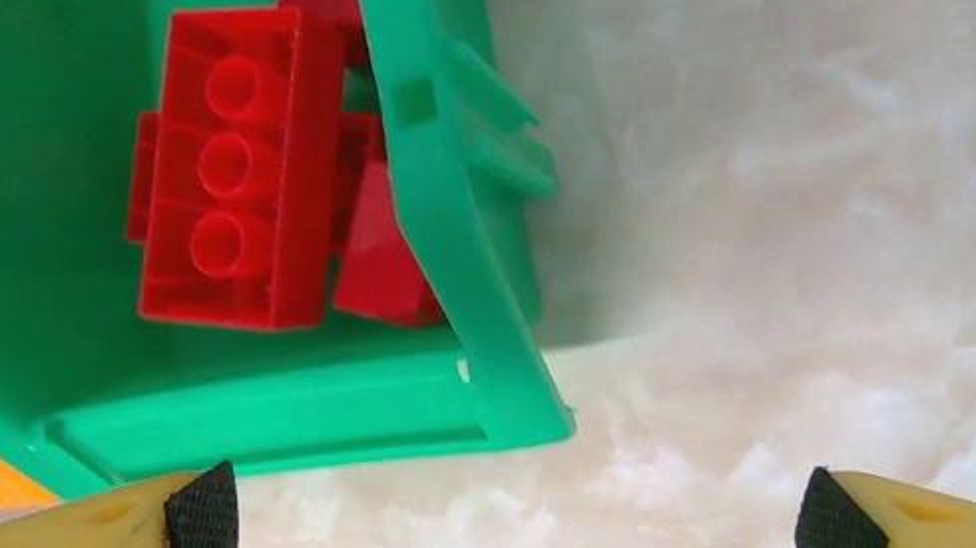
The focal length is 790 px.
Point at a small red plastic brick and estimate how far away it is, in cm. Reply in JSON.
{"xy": [251, 108], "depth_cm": 15.7}
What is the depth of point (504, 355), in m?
0.132
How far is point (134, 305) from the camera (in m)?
0.198
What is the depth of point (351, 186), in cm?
16.6
